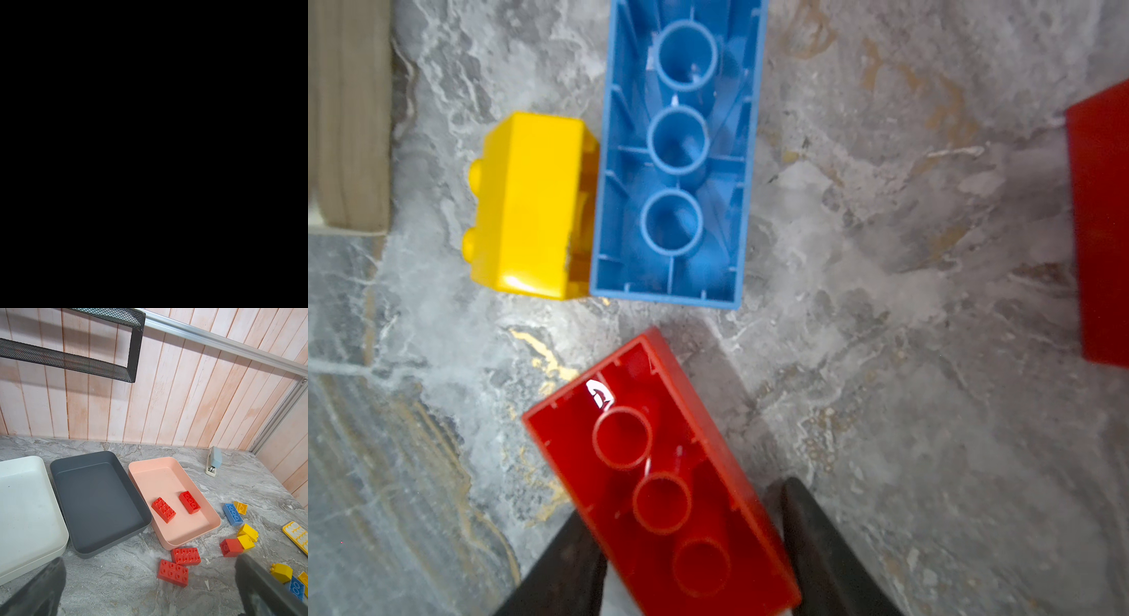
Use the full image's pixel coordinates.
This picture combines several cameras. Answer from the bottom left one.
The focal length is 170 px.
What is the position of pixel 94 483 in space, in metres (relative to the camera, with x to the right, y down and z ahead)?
(-0.174, 0.060, 0.495)

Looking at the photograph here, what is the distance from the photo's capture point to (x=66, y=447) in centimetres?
57.9

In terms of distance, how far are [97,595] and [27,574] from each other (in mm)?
135

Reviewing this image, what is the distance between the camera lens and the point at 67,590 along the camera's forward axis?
1.013ft

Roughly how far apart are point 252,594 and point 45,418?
2.219 feet

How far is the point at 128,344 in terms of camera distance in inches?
20.73

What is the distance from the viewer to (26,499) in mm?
409

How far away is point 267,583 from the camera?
0.231ft

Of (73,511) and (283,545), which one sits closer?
(73,511)

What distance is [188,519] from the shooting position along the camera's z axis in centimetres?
49.2

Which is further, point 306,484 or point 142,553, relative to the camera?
point 306,484

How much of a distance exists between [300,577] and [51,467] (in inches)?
27.63

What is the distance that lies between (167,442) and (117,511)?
41.9 cm

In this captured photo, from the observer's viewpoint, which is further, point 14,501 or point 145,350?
point 145,350

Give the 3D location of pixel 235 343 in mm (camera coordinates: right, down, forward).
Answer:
(253, -347, 555)

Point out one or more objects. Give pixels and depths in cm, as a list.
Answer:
- dark grey tray [95, 500]: 45.7 cm
- pink tray [165, 473]: 60.8 cm

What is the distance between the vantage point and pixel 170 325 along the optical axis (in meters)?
0.48

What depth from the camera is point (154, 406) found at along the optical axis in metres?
0.66
